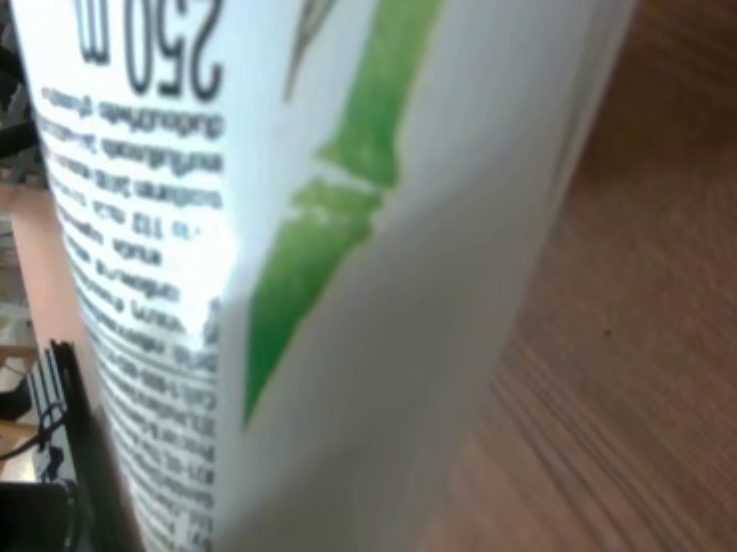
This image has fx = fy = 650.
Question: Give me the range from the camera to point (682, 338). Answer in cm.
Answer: approximately 28.2 cm

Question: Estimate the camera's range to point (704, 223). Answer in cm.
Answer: approximately 28.6 cm

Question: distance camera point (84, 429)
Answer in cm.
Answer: approximately 55.7 cm

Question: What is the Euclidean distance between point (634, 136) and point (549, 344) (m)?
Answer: approximately 0.101 m

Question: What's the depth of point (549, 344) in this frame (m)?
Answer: approximately 0.316 m

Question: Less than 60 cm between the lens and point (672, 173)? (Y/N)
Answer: Y

